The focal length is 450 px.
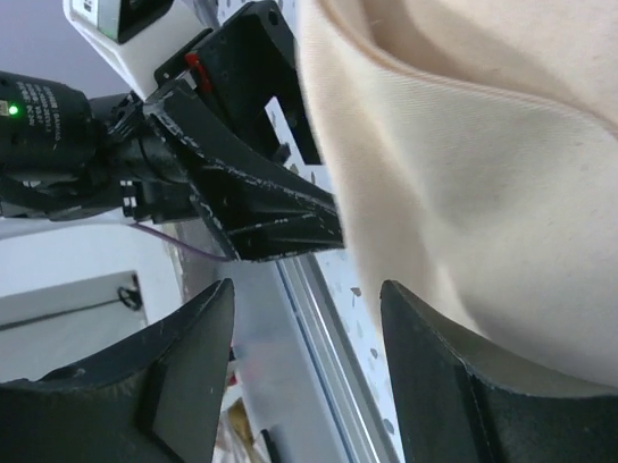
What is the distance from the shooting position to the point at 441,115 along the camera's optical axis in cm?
11.2

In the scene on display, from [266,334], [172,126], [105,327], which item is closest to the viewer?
[172,126]

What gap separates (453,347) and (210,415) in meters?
0.064

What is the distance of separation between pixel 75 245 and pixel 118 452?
200.9 cm

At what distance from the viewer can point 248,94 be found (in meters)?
0.243

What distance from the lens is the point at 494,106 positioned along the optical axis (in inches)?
4.04

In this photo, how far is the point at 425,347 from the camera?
0.305 feet

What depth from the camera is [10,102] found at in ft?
0.693

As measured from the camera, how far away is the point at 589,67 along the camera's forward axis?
89 millimetres

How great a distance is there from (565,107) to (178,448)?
106 mm

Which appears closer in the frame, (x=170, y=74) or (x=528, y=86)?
(x=528, y=86)

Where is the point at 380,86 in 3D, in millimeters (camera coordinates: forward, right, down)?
(116, 18, -38)

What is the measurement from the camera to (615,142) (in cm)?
9.0

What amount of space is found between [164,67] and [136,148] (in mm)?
55

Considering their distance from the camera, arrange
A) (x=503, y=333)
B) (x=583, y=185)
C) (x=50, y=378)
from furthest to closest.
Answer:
(x=503, y=333) > (x=583, y=185) > (x=50, y=378)

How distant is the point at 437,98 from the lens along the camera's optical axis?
0.357 feet

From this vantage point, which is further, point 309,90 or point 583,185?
point 309,90

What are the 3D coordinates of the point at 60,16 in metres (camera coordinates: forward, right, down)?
(0.609, -0.339, -0.294)

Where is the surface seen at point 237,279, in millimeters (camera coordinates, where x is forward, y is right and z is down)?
(760, -120, 82)

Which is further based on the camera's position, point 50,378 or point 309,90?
point 309,90

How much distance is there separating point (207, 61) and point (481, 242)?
0.518 feet

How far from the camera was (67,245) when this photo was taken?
182.7cm

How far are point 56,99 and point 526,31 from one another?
22.4 cm
